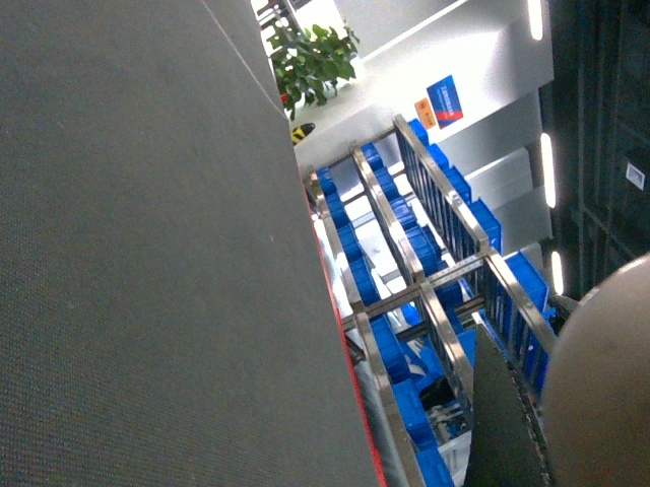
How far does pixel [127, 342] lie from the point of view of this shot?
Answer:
Approx. 303 millimetres.
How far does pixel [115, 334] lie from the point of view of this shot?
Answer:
Approx. 291 millimetres.
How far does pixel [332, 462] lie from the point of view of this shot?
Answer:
Approx. 422 millimetres.
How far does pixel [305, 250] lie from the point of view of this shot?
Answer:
Approx. 650 millimetres.
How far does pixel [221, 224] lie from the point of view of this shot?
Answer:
Approx. 566 millimetres.
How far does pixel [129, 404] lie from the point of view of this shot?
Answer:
Approx. 289 millimetres.
